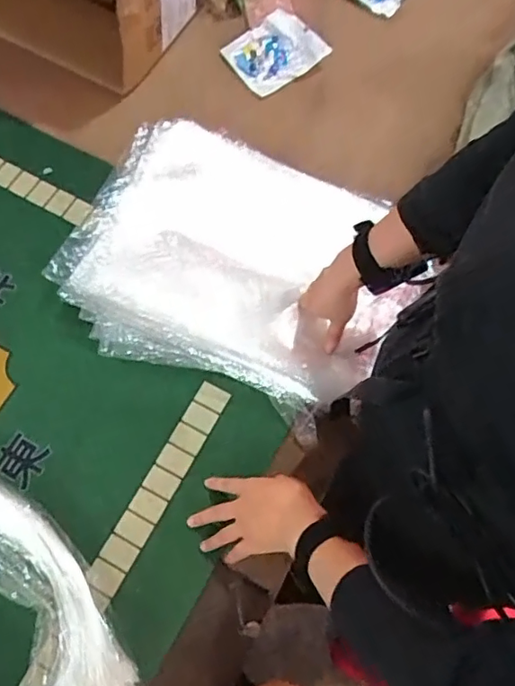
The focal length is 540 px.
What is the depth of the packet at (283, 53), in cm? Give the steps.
Edge pixels: (241, 81), (312, 30)
Physical span ≈ 14.2 cm
Span in the image = √((312 - 241)² + (81 - 30)²) = 87 px
Distance = focal length · physical span / span in the image = 540 · 14.2 / 87 = 88.1 cm
